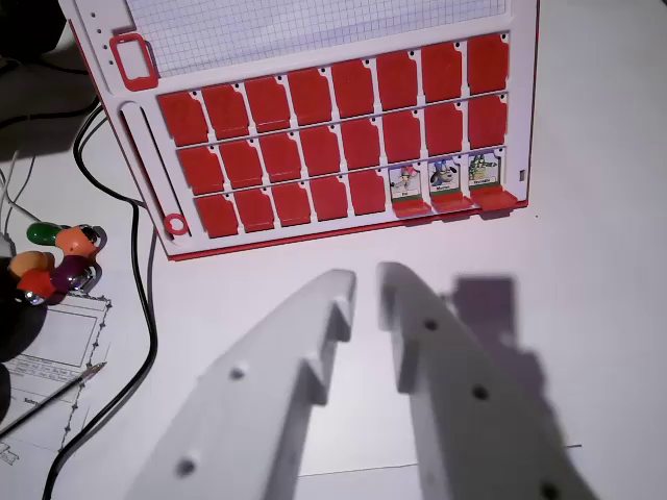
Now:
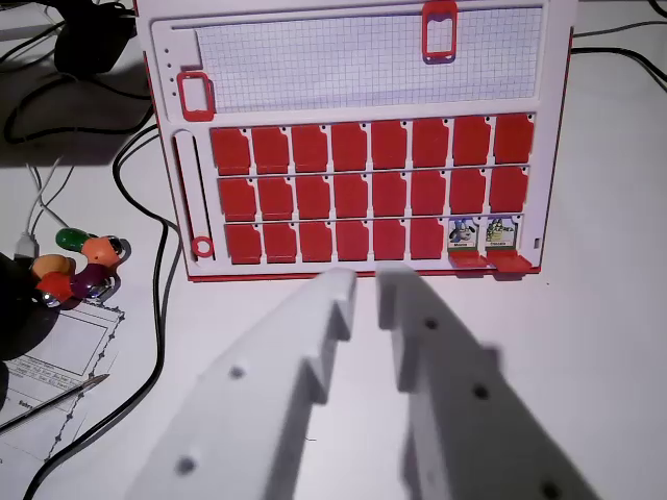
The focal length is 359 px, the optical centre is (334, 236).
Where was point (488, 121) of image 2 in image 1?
[458, 47]
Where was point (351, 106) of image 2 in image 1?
[306, 50]
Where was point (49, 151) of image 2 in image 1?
[6, 145]
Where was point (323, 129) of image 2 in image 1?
[279, 80]
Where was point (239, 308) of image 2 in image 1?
[225, 282]
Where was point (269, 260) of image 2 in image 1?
[247, 230]
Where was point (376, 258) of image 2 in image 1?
[357, 214]
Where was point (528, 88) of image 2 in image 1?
[499, 2]
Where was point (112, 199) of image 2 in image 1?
[78, 186]
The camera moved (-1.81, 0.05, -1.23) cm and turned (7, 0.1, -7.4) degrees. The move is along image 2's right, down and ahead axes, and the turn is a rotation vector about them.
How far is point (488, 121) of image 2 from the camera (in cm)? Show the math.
Same point in image 1: (458, 47)
Lens distortion: small
Corrected for the turn = (458, 47) rotated by (-7, -0.1, 7.4) degrees = (470, 116)
Disparity in x = 470 - 488 = -18 px
Pixels from centre = 470 - 334 = 136 px
Depth = (focal length * move right - pixels from centre * move ahead) / disparity = (359 * (-1.81) - 136 * (-1.23)) / (-18) = (-649.79 - (-167.28)) / (-18) = -482.51 / (-18) = 26.8 cm
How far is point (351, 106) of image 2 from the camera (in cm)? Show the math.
Same point in image 1: (306, 50)
Lens distortion: small
Corrected for the turn = (306, 50) rotated by (-7, -0.1, 7.4) degrees = (327, 101)
Disparity in x = 327 - 351 = -24 px
Pixels from centre = 327 - 334 = -7 px
Depth = (focal length * move right - pixels from centre * move ahead) / disparity = (359 * (-1.81) - (-7) * (-1.23)) / (-24) = (-649.79 - 8.61) / (-24) = -658.4 / (-24) = 27.4 cm
